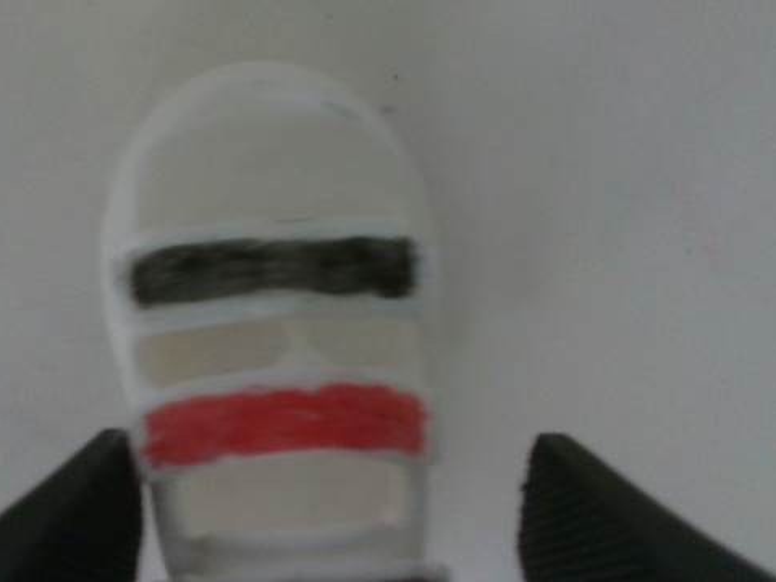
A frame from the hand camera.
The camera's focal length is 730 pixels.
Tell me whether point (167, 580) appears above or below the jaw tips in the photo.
Below.
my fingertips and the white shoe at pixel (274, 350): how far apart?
Around 1.1 inches.
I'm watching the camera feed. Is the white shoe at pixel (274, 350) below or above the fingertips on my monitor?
Above.
